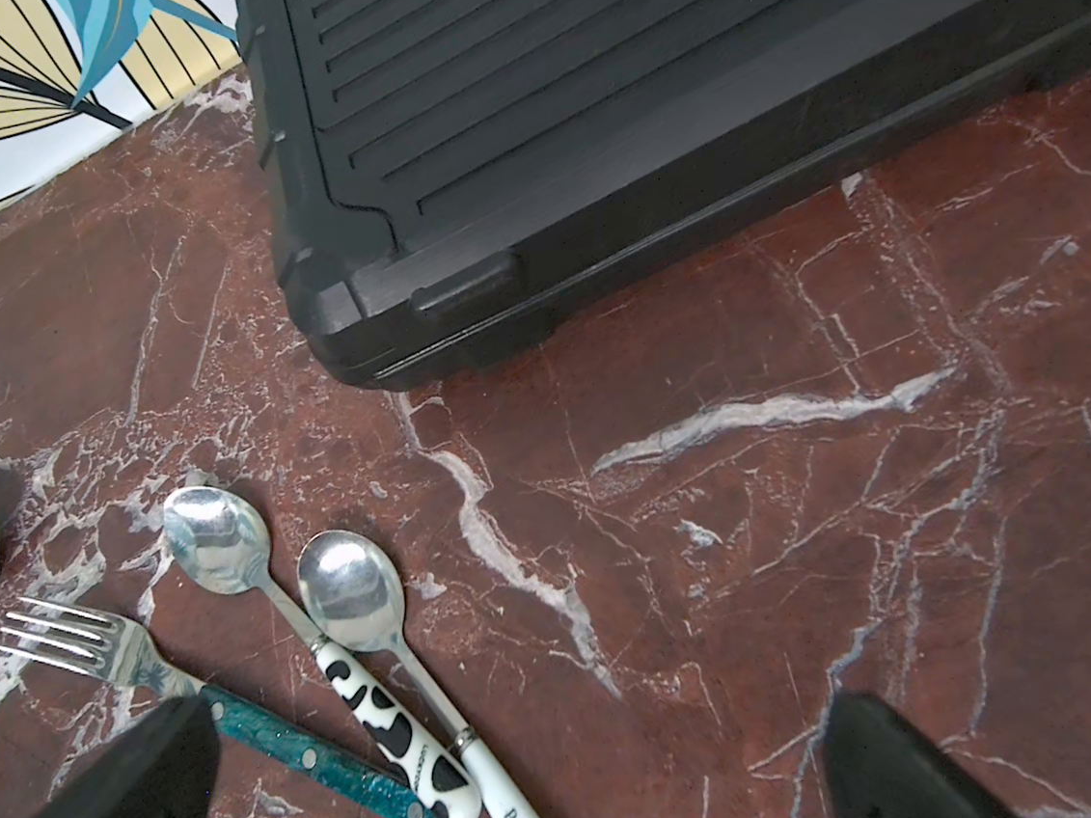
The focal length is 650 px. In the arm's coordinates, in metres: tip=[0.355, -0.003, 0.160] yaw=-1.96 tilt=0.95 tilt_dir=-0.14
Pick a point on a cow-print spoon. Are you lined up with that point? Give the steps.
Cow-print spoon: at (375, 695)
Going straight down, the gripper lands at: (657, 705)
Offset right in the image ≈ -0.102 m
Offset up in the image ≈ 0.003 m
Image right, in the arm's axes = (cos(yaw), sin(yaw)) = (cos(-1.96), sin(-1.96)) = (-0.379, -0.925)
Image up, in the arm's axes = (-sin(yaw), cos(yaw)) = (0.925, -0.379)
Move = offset right * image right + offset up * image up = -0.102 * (-0.379, -0.925) + 0.003 * (0.925, -0.379) = (0.041, 0.093) m
New position = tip + move = (0.355, -0.003) + (0.041, 0.093) = (0.396, 0.090) m
Distance to move = sqrt(0.041^2 + 0.093^2) = 0.102 m
Lined up (within 0.02 m)? 0.102 >= 0.02, so no
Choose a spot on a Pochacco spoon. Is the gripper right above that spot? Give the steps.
Pochacco spoon: at (502, 794)
Going straight down, the gripper lands at: (657, 705)
Offset right in the image ≈ -0.052 m
Offset up in the image ≈ -0.024 m
Image right, in the arm's axes = (cos(yaw), sin(yaw)) = (cos(-1.96), sin(-1.96)) = (-0.379, -0.925)
Image up, in the arm's axes = (-sin(yaw), cos(yaw)) = (0.925, -0.379)
Move = offset right * image right + offset up * image up = -0.052 * (-0.379, -0.925) + (-0.024) * (0.925, -0.379) = (-0.002, 0.057) m
New position = tip + move = (0.355, -0.003) + (-0.002, 0.057) = (0.353, 0.054) m
Distance to move = sqrt((-0.002)^2 + 0.057^2) = 0.057 m
Lined up (within 0.02 m)? 0.057 >= 0.02, so no
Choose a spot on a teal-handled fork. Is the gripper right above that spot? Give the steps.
Teal-handled fork: at (263, 722)
Going straight down, the gripper lands at: (657, 705)
Offset right in the image ≈ -0.150 m
Offset up in the image ≈ -0.008 m
Image right, in the arm's axes = (cos(yaw), sin(yaw)) = (cos(-1.96), sin(-1.96)) = (-0.379, -0.925)
Image up, in the arm's axes = (-sin(yaw), cos(yaw)) = (0.925, -0.379)
Move = offset right * image right + offset up * image up = -0.150 * (-0.379, -0.925) + (-0.008) * (0.925, -0.379) = (0.049, 0.142) m
New position = tip + move = (0.355, -0.003) + (0.049, 0.142) = (0.404, 0.139) m
Distance to move = sqrt(0.049^2 + 0.142^2) = 0.150 m
Lined up (within 0.02 m)? 0.150 >= 0.02, so no
